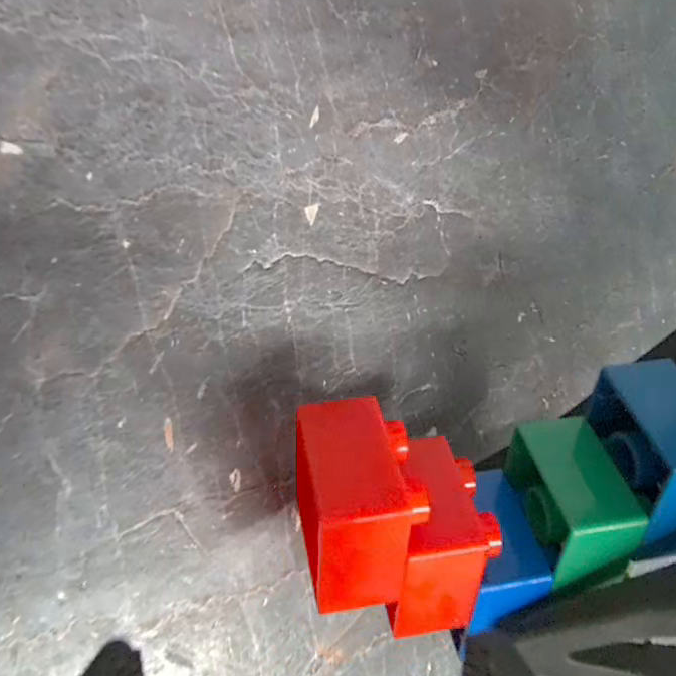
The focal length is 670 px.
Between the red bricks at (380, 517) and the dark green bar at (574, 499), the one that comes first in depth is the red bricks.
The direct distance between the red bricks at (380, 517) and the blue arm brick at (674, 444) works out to 7.5 cm.
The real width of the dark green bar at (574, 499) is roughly 2.4 cm.
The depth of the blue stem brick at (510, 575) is 16.0 cm.
